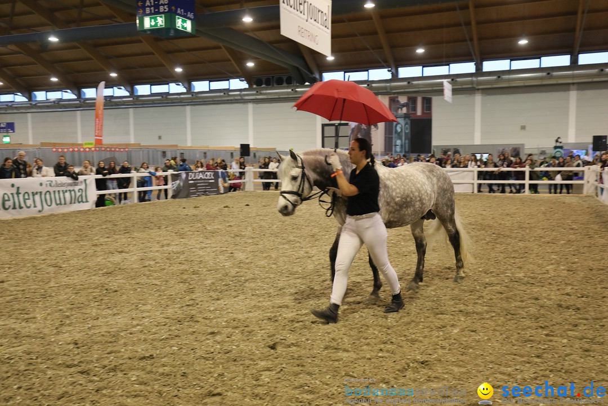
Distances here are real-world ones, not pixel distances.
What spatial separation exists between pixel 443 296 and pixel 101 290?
4.05 meters

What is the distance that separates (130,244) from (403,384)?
6.33 meters

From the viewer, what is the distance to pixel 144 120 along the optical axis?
33.2m

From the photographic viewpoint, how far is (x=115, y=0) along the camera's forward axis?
18.2 metres

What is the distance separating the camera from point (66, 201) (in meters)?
12.1

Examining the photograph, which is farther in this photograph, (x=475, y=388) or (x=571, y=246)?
(x=571, y=246)

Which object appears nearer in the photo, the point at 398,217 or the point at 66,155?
the point at 398,217

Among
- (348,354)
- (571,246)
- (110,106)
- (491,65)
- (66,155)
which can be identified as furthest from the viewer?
(110,106)

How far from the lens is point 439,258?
6.74 m

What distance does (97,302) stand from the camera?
15.2 feet

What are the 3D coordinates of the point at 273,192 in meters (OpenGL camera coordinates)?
(-1.39, 0.51, -19.41)

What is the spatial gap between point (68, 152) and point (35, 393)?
19.3m

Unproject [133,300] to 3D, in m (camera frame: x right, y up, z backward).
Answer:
(-1.92, -1.09, -4.72)

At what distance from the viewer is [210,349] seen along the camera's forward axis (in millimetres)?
3439

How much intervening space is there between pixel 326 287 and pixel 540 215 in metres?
8.12

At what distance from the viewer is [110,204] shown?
45.2 ft

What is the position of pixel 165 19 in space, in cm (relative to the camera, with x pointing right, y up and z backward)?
(-414, 549, -1261)

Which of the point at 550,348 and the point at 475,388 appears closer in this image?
the point at 475,388

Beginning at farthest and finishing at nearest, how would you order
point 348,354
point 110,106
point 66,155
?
point 110,106 > point 66,155 > point 348,354

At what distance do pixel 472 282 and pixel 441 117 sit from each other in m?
22.0

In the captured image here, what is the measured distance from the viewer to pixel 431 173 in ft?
17.7

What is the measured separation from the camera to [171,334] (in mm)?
3748

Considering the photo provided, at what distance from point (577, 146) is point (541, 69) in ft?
14.9
